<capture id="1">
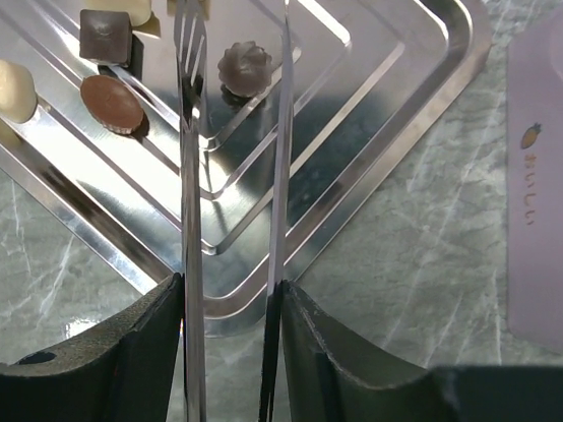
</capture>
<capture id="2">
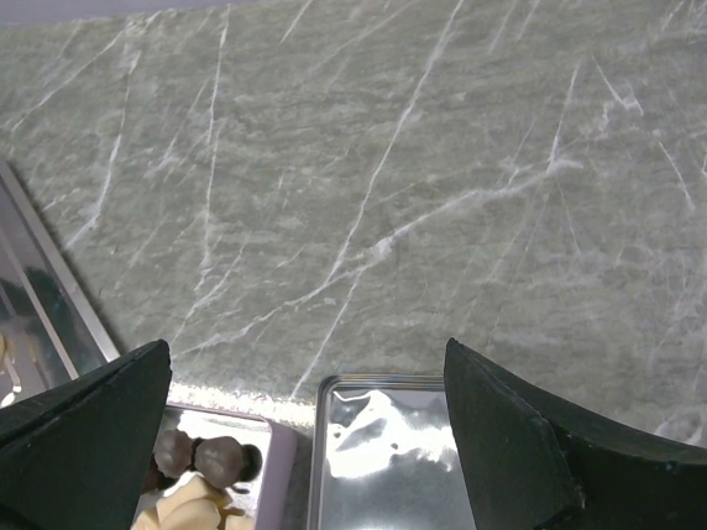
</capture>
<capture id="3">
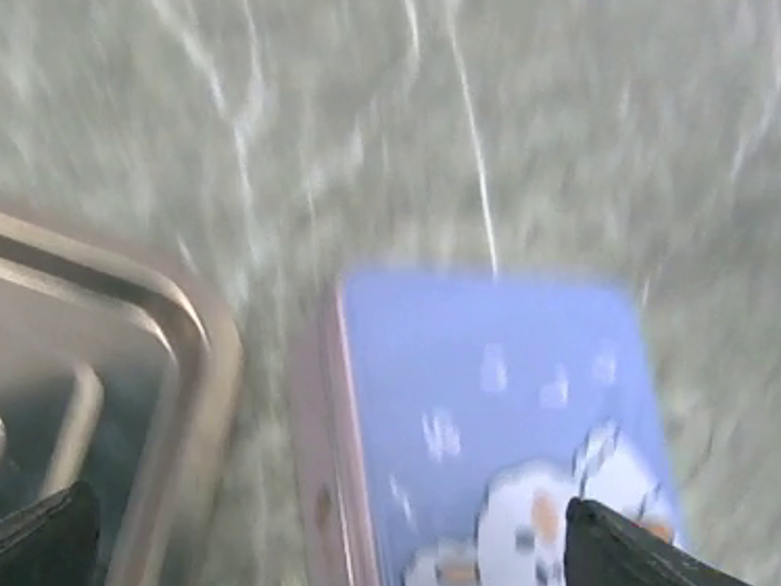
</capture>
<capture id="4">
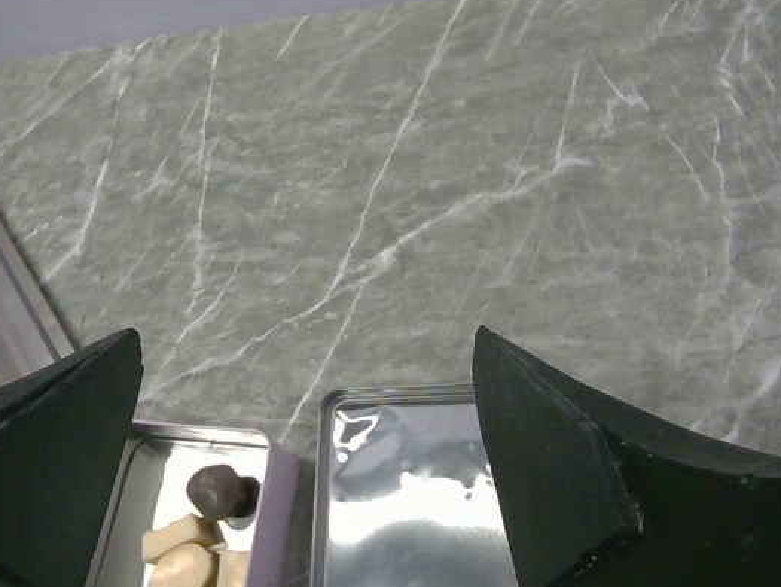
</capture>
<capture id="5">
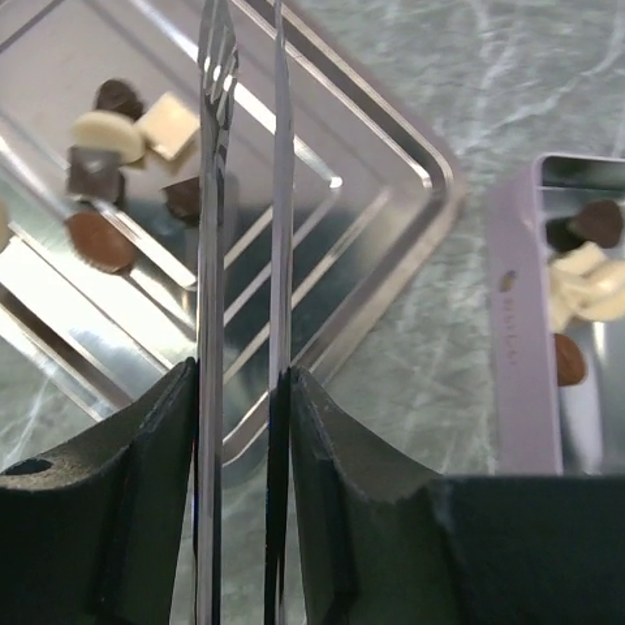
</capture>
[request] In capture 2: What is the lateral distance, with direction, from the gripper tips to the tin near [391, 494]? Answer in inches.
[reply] Right: 1.9 inches.
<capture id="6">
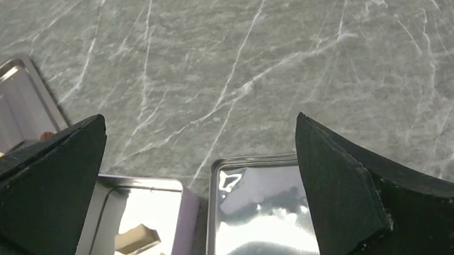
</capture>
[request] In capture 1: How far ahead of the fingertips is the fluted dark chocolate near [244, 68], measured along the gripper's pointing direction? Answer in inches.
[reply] Around 5.3 inches.
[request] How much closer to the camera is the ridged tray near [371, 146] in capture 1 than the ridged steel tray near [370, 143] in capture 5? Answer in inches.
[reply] 3.2 inches.
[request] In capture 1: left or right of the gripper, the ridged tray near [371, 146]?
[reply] Right.
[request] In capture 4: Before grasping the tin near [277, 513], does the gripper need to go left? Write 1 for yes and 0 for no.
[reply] 1
